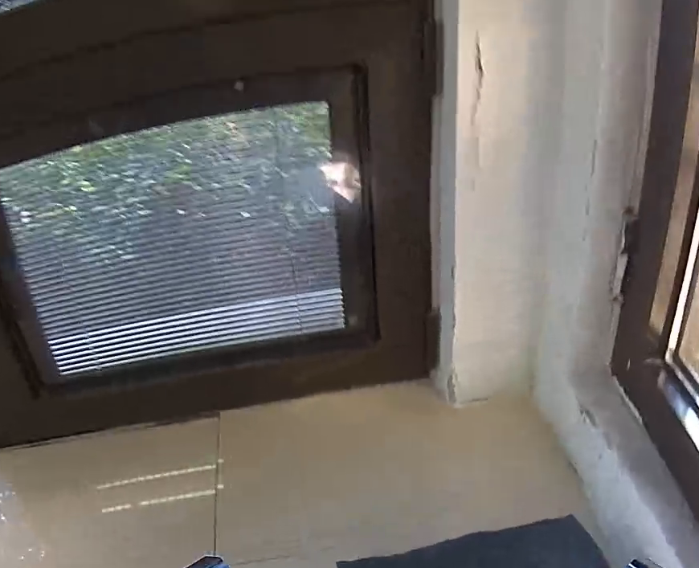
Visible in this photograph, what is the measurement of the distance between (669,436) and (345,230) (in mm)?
557

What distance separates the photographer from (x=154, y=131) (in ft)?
2.718

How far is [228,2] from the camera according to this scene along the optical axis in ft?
2.434

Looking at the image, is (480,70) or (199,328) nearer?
(480,70)

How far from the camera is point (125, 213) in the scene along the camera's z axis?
0.887 meters

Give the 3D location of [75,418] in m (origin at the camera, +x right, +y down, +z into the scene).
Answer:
(-0.498, 0.217, 0.991)

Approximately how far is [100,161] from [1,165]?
164 millimetres

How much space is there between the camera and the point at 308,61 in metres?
0.793

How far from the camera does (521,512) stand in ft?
2.338

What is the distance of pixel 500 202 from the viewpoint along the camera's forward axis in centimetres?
79.2

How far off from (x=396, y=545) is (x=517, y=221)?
1.499 ft

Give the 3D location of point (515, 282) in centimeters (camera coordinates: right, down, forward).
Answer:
(23.6, -0.6, 84.5)

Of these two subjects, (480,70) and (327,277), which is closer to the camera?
(480,70)

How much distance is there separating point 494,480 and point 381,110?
21.16 inches

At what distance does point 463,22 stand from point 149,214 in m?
0.525

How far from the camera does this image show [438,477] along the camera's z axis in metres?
0.786

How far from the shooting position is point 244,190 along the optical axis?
0.896 metres

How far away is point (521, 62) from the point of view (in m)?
0.705

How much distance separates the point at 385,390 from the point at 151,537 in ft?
1.441

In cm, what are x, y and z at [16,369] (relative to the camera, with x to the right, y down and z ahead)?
(-59.4, 12.0, 94.8)

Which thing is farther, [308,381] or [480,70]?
[308,381]
